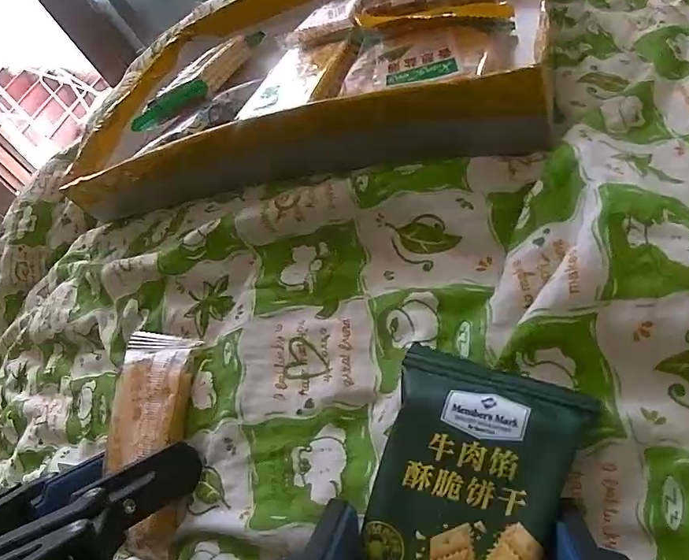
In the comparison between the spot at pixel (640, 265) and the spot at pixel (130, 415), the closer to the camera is the spot at pixel (640, 265).
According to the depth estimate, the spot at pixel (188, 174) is 237 millimetres from the camera.
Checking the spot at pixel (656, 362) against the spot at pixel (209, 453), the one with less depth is the spot at pixel (656, 362).
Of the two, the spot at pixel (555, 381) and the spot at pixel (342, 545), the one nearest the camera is the spot at pixel (342, 545).
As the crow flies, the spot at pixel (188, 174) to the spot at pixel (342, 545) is 198 millimetres.
